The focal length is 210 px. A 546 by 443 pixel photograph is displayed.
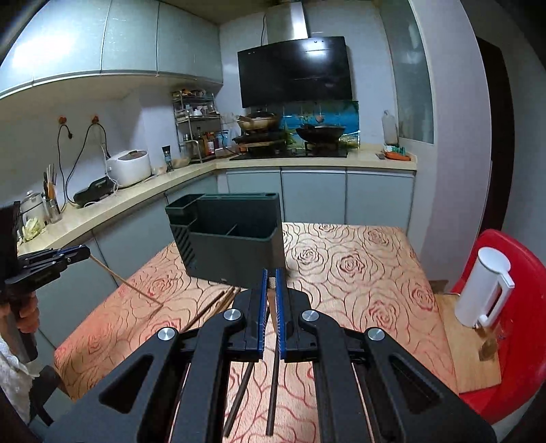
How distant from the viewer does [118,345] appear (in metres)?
0.246

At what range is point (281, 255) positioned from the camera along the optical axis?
1.250 ft

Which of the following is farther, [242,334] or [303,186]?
[303,186]

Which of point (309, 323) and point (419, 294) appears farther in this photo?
point (419, 294)

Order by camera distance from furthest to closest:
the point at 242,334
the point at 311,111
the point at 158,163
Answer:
the point at 311,111 > the point at 158,163 > the point at 242,334

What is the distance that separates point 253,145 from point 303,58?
79.1 centimetres

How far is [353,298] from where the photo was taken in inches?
12.87

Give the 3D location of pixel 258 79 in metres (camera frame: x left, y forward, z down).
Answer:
(0.097, 1.339, -1.105)

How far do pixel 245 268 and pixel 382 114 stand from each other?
5.031 feet

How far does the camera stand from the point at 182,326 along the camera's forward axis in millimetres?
301

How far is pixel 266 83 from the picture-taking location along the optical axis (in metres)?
1.335

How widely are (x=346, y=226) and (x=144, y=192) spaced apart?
829 mm

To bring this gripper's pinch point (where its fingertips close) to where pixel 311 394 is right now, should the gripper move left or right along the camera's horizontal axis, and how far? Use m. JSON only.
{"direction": "right", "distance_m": 0.047}

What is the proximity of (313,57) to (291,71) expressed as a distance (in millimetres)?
201

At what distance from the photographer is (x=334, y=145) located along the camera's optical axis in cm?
127.9

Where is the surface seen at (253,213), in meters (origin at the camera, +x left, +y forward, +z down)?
(0.029, 0.353, -0.017)

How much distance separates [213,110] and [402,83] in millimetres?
1472

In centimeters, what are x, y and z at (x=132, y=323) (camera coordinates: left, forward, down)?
(25.9, 29.7, 18.7)

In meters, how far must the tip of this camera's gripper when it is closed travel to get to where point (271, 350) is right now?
0.190

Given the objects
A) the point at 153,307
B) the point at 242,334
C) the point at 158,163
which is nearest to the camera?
the point at 242,334

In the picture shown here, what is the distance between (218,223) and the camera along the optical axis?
1.268 ft

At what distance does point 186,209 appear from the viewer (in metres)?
0.355

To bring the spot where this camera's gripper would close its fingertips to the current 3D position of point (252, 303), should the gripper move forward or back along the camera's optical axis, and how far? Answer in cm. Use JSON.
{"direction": "back", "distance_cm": 4.5}

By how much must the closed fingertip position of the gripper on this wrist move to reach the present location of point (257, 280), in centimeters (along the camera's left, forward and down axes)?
(2.6, 23.7, 6.5)

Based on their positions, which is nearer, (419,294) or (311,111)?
(419,294)

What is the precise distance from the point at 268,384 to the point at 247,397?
1.24 inches

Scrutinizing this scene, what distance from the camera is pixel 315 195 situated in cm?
115.6
